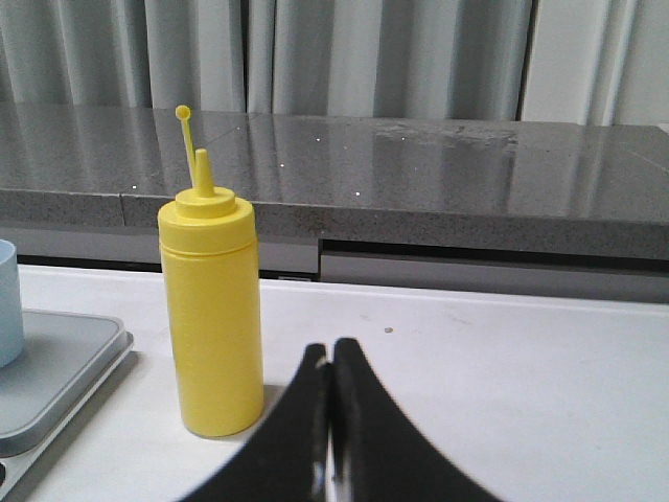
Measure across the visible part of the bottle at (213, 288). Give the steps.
Actual size: about 19.6 cm
Edges: (198, 149), (229, 435)
Size in pixels = sqrt((229 - 198)^2 + (435 - 149)^2) = 288 px
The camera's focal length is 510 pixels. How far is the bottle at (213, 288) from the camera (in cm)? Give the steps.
Depth = focal length * actual size / size in pixels = 510 * 19.6 / 288 = 34.7 cm
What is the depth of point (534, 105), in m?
1.06
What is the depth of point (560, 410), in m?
0.40
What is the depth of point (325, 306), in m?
0.54
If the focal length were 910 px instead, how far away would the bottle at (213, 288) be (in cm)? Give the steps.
Depth = focal length * actual size / size in pixels = 910 * 19.6 / 288 = 61.9 cm
